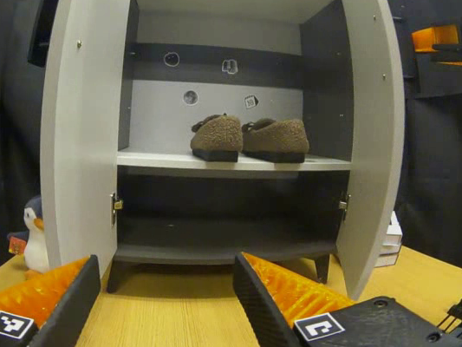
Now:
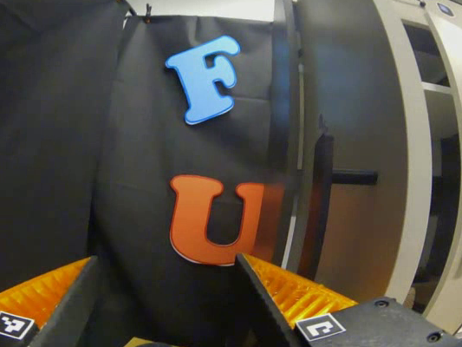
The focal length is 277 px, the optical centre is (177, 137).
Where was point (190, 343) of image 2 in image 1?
hidden
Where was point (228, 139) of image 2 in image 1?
hidden
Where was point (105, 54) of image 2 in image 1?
out of view
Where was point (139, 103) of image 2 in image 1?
[37, 16]
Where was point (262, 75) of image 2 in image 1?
out of view
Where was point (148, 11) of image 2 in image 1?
out of view
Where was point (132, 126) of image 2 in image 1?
[30, 34]
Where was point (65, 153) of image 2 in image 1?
out of view
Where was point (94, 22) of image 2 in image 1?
out of view
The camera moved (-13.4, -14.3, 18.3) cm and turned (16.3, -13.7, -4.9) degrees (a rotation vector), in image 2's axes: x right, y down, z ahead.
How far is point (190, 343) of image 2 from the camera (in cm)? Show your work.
Match in image 1: hidden, so can't triangulate
Depth by eye ≈ 61.5 cm
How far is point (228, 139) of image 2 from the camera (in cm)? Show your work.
Match in image 1: hidden, so can't triangulate
Depth by eye ≈ 77.3 cm
